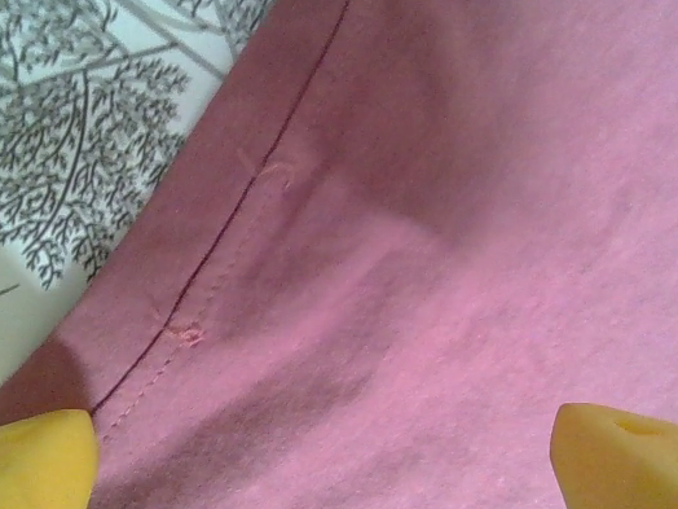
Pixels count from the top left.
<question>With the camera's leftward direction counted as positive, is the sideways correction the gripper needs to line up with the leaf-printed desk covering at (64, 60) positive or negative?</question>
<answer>positive</answer>
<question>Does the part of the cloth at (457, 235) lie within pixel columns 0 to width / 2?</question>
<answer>no</answer>
